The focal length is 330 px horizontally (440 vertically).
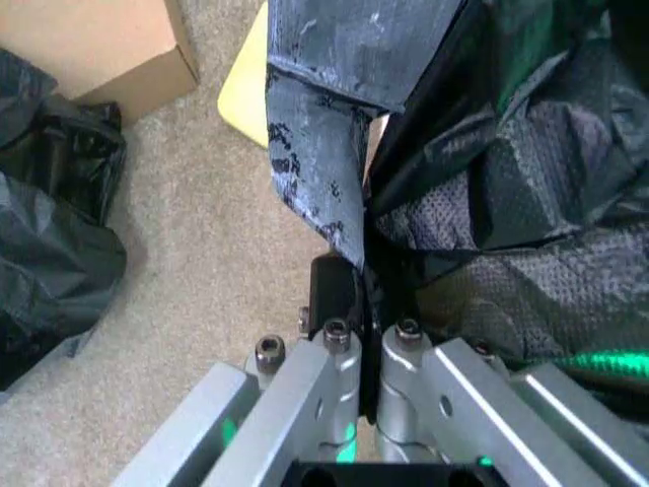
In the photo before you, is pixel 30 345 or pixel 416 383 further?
pixel 30 345

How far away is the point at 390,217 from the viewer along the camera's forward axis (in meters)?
0.141

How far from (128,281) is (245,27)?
251 mm

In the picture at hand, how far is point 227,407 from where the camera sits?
7.0 cm

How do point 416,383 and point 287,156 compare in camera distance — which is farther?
point 287,156

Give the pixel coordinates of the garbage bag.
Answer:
[507,203]

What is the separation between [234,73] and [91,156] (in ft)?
0.512

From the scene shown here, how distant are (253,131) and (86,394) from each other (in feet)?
0.845

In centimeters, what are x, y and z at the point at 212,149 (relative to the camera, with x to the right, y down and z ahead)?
(-12.1, -7.9, 36.4)

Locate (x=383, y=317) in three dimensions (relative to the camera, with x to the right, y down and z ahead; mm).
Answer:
(19, 17, 103)

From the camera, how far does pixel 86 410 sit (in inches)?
12.60

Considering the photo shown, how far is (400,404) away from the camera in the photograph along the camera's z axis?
92 millimetres

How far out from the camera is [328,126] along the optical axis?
115mm

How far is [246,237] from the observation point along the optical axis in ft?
1.138

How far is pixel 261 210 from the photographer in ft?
1.154

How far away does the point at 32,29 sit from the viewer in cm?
32.9

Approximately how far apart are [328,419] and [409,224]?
0.077 metres

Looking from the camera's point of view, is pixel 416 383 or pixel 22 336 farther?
pixel 22 336
